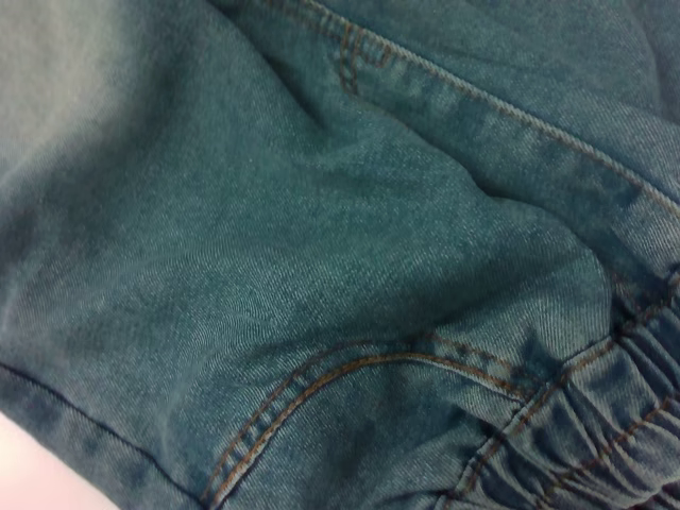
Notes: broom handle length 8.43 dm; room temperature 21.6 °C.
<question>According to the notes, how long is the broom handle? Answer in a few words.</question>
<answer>8.43 dm</answer>
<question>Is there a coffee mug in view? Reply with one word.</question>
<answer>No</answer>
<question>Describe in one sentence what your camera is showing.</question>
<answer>A close-up of a blue denim garment with brown stitching, a curved seam near the bottom and a gathered elastic band in the lower right, lying on a pale surface.</answer>
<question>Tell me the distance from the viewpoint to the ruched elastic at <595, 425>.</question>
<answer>About 18.6 centimeters from the camera.</answer>
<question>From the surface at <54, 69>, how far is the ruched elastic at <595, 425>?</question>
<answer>About 24.0 centimeters.</answer>
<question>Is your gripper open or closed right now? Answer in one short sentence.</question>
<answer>I can't tell, because no part of the gripper is visible in the picture.</answer>
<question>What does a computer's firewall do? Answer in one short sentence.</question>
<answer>It monitors network traffic and blocks connections that its rules don't allow.</answer>
